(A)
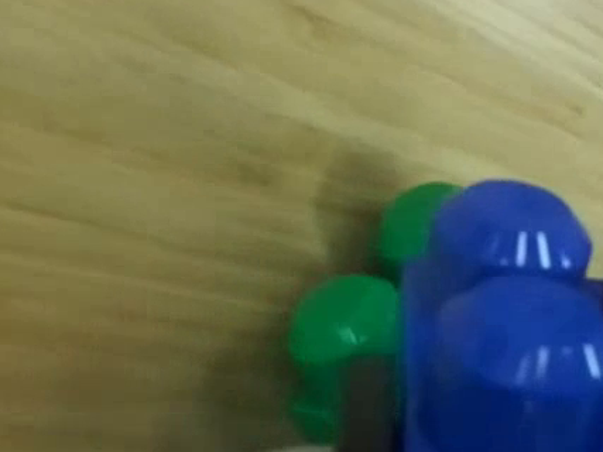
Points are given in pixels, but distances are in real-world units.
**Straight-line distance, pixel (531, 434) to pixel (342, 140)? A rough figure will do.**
11 cm

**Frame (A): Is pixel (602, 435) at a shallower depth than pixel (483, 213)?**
Yes

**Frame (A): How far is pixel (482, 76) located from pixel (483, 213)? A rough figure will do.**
10 cm

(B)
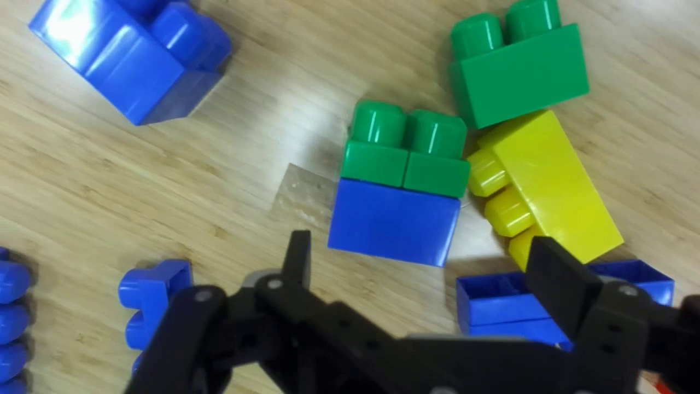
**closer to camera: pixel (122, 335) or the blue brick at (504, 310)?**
The blue brick at (504, 310)

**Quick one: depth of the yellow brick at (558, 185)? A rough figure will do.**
23 cm

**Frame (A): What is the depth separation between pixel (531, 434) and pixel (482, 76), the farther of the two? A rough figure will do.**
13 cm

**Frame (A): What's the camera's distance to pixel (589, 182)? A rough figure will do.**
29 cm

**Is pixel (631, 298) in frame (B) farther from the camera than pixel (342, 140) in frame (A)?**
No

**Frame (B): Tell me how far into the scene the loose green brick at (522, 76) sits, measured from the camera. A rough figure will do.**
22 cm

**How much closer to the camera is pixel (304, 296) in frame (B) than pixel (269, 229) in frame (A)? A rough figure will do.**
12 cm

